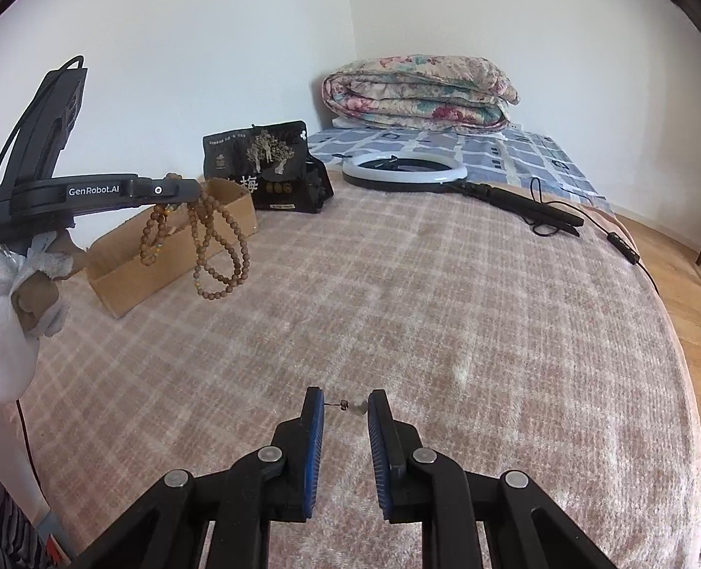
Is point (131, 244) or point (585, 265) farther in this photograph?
point (131, 244)

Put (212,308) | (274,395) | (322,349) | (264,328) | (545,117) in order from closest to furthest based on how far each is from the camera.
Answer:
(274,395), (322,349), (264,328), (212,308), (545,117)

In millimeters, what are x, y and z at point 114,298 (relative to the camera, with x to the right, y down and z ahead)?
(-296, 9, 303)

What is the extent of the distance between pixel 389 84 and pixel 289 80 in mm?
372

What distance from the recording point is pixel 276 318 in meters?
0.29

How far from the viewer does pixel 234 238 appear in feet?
1.33

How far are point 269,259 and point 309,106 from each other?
3.318ft

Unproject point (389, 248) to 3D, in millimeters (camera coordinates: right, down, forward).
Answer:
(47, -44, 367)

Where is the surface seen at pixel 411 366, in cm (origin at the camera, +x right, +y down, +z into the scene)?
(4.8, 6.4, 23.2)

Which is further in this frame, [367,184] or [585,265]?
[367,184]

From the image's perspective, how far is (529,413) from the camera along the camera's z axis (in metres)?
0.18

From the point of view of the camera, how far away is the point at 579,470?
0.14 m

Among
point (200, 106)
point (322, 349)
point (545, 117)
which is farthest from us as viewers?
point (545, 117)

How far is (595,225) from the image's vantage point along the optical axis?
0.40 metres

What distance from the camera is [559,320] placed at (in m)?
0.25

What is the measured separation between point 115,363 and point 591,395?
1.541 ft

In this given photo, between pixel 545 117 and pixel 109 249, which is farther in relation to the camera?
pixel 545 117

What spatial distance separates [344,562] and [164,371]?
0.751ft

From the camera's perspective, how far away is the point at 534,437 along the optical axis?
170 millimetres

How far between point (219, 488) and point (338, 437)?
0.461 ft

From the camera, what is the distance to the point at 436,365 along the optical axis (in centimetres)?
23.0

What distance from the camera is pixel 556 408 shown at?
0.18 meters

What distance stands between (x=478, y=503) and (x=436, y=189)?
0.51 metres
